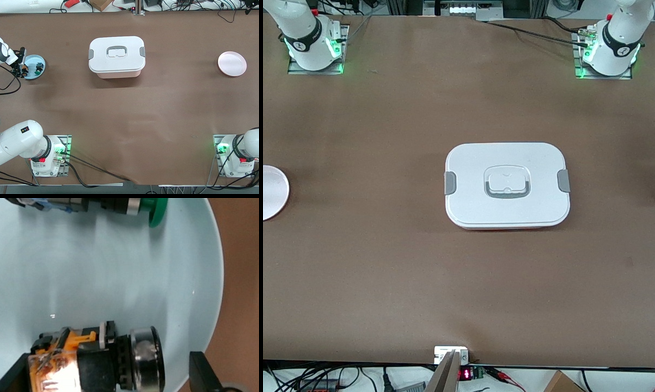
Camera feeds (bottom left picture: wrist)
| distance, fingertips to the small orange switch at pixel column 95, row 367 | 4cm |
